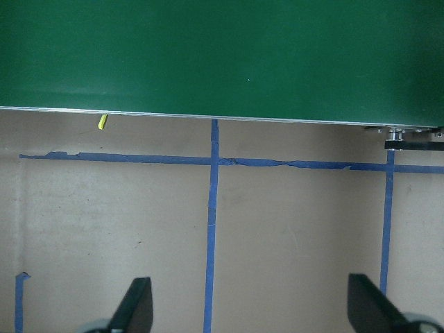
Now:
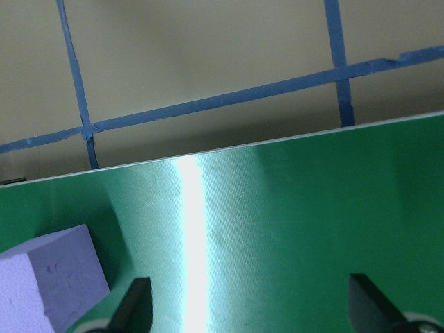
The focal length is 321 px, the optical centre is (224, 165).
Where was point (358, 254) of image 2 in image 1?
[210, 51]
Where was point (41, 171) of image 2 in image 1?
out of view
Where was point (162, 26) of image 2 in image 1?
out of view
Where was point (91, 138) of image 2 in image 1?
out of view
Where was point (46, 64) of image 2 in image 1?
out of view
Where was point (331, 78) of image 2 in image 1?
out of view
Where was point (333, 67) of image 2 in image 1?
out of view
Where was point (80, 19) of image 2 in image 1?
out of view
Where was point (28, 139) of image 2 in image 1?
out of view
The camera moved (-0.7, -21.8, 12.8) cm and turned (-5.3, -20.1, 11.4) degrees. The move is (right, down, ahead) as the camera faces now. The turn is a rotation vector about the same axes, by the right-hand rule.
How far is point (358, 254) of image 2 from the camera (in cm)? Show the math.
Match in image 1: (210, 51)
Lens distortion: small
With the camera's turn undone = (210, 51) rotated by (5.3, 20.1, -11.4) degrees = (299, 5)
Parallax in y = 5 − 254 = -249 px
Pixels from centre = 5 − 165 = -160 px
Depth = (focal length × move down − pixels from centre × move ahead) ÷ parallax = (321 × (-21.8) − (-160) × 12.8) ÷ (-249) = (-6997.8 − (-2048)) ÷ (-249) = -4949.8 ÷ (-249) = 19.9 cm
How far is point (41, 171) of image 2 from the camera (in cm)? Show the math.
Match in image 1: out of view, so can't triangulate
Depth ≈ 34.9 cm
